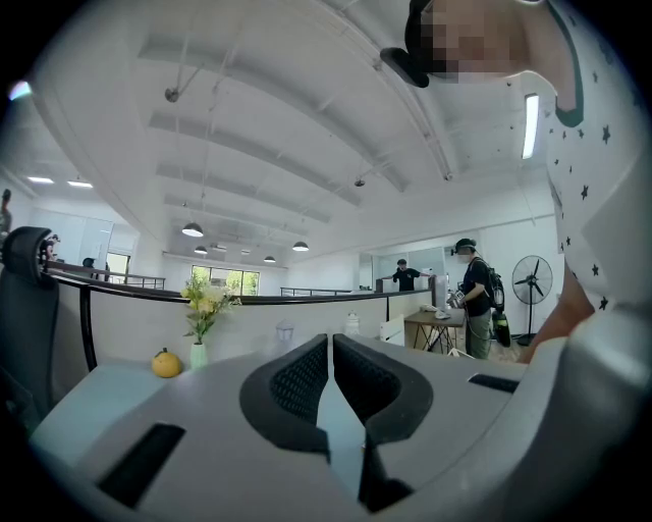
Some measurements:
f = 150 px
Estimate the camera's range to the spot at pixel 208,213.
(A) 50.6 feet
(B) 32.7 feet
(C) 13.6 feet
(D) 21.1 feet
(C) 13.6 feet
Estimate the distance between the camera and the spot at pixel 232,245.
(A) 38.0 feet
(B) 17.8 feet
(C) 8.3 feet
(B) 17.8 feet
Pick the nearer of the spot at pixel 206,148 and the spot at pixel 283,262.
(A) the spot at pixel 283,262
(B) the spot at pixel 206,148
(B) the spot at pixel 206,148
Work out how far the spot at pixel 204,249 is from the camera's viewpoint.
(A) 16.1 feet
(B) 8.4 feet
(A) 16.1 feet
